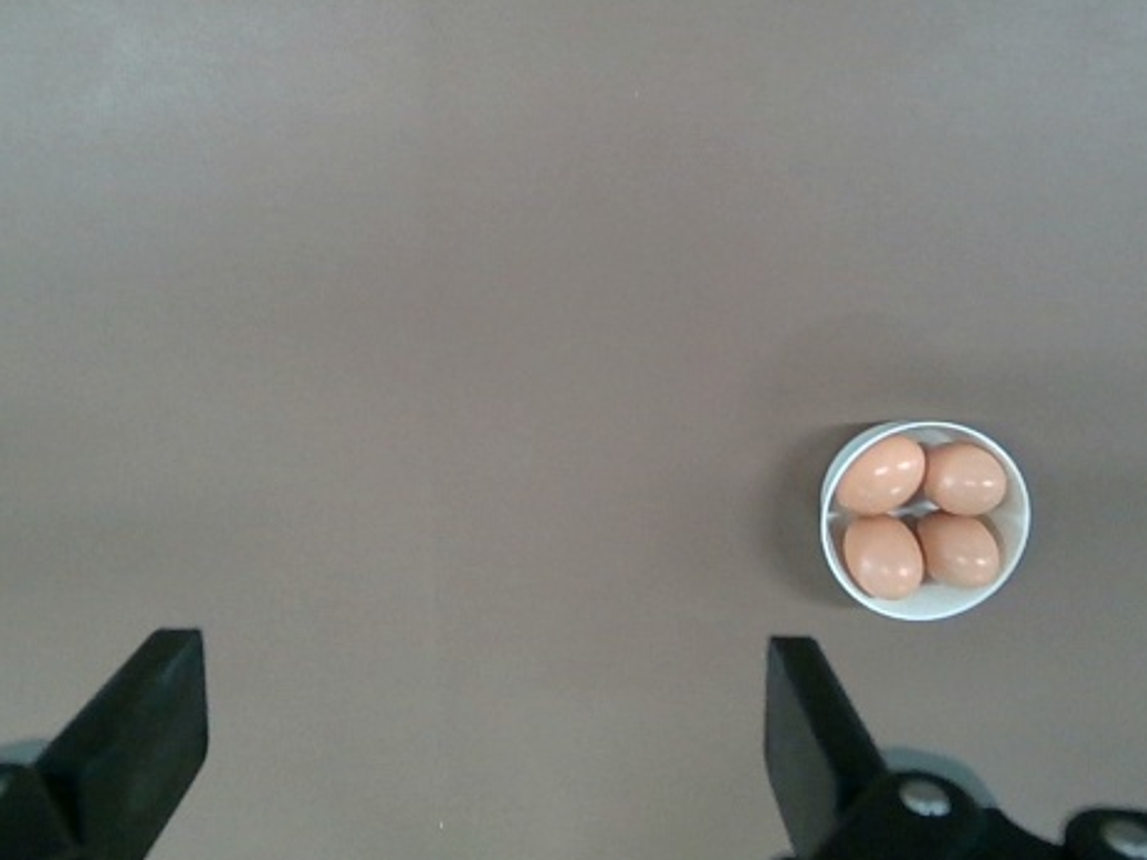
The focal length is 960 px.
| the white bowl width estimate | 11.6 cm |
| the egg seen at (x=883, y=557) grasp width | 4.2 cm |
